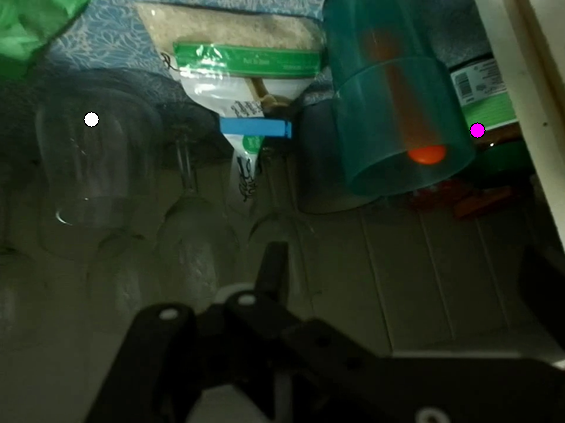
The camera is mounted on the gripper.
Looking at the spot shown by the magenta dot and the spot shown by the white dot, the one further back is the spot shown by the magenta dot.
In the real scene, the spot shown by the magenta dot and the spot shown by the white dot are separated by 32.9 cm, point to point.
